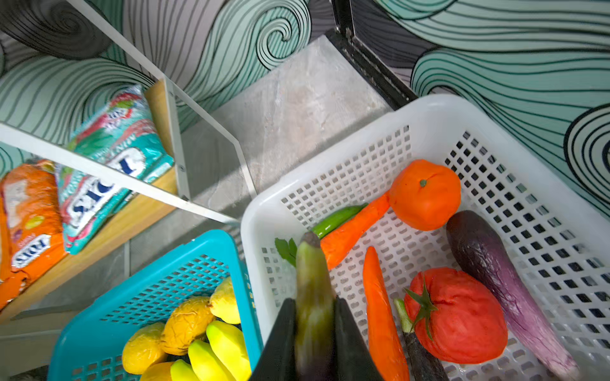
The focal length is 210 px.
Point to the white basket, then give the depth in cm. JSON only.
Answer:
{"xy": [363, 132], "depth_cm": 23.0}

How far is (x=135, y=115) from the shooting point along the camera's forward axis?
23.3 centimetres

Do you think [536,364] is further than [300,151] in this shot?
No

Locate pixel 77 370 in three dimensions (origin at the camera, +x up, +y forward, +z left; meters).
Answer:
(-0.204, 0.256, 0.283)

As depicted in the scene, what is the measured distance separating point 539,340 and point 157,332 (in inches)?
16.89

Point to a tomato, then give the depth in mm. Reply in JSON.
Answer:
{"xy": [458, 317], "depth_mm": 170}

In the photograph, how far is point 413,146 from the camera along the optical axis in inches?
9.94

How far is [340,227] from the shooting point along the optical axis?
27.2cm

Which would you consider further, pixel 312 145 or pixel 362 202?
pixel 312 145

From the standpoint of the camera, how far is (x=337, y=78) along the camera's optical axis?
0.415 metres

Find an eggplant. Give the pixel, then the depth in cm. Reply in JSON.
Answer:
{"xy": [314, 280], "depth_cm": 8.6}

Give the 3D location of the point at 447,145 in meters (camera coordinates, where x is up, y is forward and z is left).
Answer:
(0.043, 0.237, -0.148)

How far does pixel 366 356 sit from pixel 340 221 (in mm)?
225

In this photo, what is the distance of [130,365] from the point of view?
270 mm

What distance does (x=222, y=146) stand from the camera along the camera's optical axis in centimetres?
44.6

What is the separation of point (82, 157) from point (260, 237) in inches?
5.94

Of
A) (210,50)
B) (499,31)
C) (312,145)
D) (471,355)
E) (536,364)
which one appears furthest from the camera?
(210,50)

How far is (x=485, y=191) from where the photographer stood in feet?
0.707

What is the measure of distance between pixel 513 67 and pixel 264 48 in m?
0.446

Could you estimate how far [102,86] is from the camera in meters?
0.417
